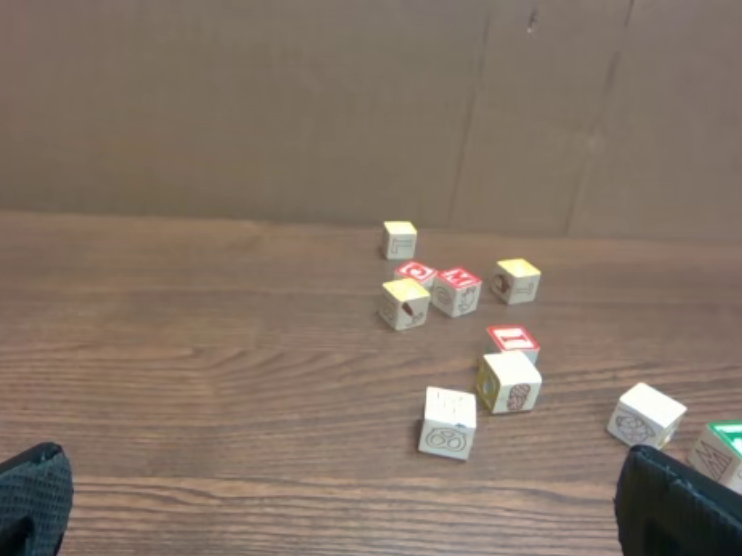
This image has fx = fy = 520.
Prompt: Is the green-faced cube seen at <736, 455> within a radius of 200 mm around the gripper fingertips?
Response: no

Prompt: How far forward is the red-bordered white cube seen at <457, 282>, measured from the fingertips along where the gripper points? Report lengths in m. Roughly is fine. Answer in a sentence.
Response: The red-bordered white cube seen at <457, 282> lies ahead of the gripper tips, along the gripper axis, by 0.33 m.

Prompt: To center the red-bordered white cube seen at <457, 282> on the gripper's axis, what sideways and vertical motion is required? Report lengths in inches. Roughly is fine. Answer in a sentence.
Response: The alignment correction needed for the red-bordered white cube seen at <457, 282> in the gripper frame is 4 in right and 5 in down.

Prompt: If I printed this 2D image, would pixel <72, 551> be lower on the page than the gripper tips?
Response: Yes.

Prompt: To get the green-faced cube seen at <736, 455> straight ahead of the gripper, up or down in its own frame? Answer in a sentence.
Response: For pointing at the green-faced cube seen at <736, 455>, the required vertical shift in the gripper's frame is down.

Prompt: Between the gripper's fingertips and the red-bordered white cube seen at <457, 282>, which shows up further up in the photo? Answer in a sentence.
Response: The red-bordered white cube seen at <457, 282> is further up in the photo.

